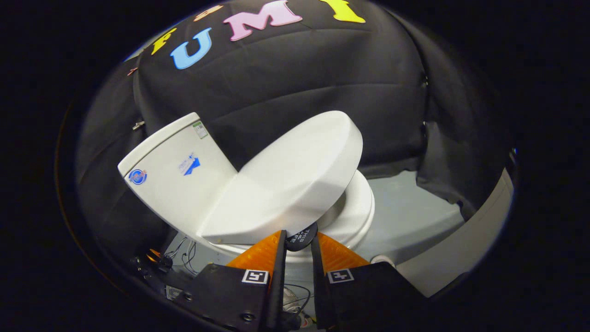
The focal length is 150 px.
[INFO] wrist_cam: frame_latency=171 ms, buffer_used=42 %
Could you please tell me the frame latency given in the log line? The frame latency is 171 ms.
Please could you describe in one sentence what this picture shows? A wide-angle view shows a gripper with orange fingertips in front of a white toilet, with dark fabric behind it and colourful letters at the top.
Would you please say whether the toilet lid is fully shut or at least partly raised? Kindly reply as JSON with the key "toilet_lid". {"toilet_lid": "partly raised"}
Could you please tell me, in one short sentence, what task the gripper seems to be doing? The gripper seems to be raising or lowering the lid of a toilet.
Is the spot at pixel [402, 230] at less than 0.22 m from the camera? No.
